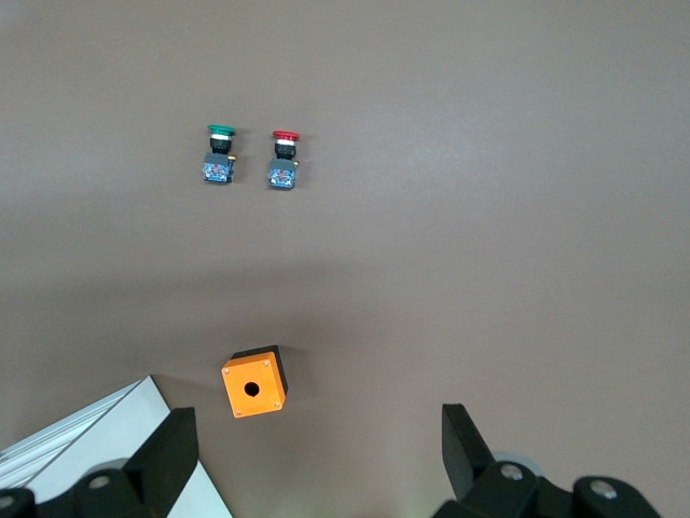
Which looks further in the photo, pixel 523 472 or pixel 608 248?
pixel 608 248

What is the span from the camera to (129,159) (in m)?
0.61

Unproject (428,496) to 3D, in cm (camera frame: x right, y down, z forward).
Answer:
(13.4, 39.1, 68.6)

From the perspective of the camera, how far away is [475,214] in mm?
618

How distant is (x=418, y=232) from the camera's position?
62.4 cm

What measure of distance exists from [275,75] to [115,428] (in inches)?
20.66

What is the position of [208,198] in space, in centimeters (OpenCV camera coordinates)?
(-20.7, -9.3, 62.0)

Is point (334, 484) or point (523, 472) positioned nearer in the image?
point (523, 472)

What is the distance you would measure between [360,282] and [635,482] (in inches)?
22.08

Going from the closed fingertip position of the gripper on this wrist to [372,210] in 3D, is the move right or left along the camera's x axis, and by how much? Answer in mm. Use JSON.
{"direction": "right", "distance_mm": 48}

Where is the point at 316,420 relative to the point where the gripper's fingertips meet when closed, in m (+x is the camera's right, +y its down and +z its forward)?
(-0.039, 0.197, 0.505)

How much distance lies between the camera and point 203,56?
1.939 ft

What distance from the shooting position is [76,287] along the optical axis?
25.29 inches

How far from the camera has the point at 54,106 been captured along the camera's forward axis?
603 millimetres

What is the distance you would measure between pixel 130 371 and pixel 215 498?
24.6 cm

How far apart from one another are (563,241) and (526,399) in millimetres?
256

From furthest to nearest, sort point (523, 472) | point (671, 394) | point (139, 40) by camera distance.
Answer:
point (671, 394)
point (139, 40)
point (523, 472)

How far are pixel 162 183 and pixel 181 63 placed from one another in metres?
0.17

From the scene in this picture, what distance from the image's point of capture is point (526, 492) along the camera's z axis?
0.318ft

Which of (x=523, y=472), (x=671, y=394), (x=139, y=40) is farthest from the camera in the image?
(x=671, y=394)

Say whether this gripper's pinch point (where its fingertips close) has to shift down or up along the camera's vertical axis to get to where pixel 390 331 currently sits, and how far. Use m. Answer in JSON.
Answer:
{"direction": "down", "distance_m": 0.050}

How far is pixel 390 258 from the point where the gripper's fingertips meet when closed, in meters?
0.48

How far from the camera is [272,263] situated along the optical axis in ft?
2.08

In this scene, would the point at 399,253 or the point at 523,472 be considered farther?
the point at 399,253

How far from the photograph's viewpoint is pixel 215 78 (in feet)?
1.95

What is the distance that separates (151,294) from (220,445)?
0.885 feet

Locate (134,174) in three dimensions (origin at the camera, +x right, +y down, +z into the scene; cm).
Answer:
(-31.7, -12.9, 61.6)
